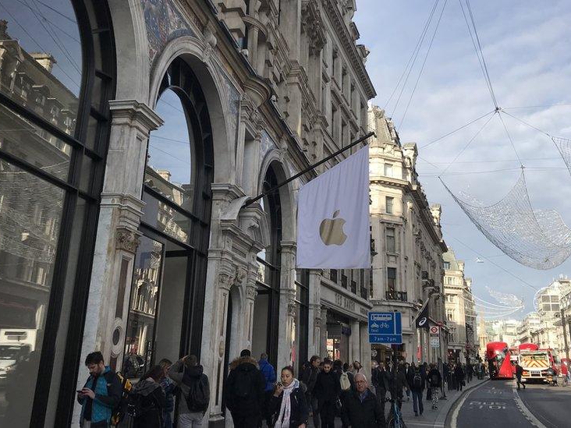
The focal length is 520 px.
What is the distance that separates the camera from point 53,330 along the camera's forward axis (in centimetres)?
760

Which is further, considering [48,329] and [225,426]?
[225,426]

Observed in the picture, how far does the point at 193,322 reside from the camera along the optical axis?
12.1 m

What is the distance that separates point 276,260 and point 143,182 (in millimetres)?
9308

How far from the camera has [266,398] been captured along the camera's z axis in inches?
348

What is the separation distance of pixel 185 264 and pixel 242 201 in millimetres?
2245

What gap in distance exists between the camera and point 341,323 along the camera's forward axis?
1092 inches

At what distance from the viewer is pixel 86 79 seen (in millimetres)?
8816

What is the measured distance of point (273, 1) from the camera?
18372 millimetres

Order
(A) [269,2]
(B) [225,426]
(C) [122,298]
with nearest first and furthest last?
(C) [122,298]
(B) [225,426]
(A) [269,2]

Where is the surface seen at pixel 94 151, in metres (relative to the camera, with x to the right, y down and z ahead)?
(-3.21, -1.05, 8.77)

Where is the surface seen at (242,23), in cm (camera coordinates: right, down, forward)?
(-120, -529, 1440)

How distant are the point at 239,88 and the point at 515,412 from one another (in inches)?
616

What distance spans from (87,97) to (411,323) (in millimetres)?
43322

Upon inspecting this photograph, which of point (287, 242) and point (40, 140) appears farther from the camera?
point (287, 242)

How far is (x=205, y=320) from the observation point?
12270mm

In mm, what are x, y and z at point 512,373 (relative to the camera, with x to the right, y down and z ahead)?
(25044, 17520, 56353)

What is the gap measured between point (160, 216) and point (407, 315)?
1578 inches

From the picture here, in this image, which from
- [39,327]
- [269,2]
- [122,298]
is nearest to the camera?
[39,327]

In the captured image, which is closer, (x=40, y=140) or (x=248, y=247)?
(x=40, y=140)

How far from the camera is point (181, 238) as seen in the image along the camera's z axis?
11803 mm

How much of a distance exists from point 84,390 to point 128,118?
4738 mm

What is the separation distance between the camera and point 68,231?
8050mm
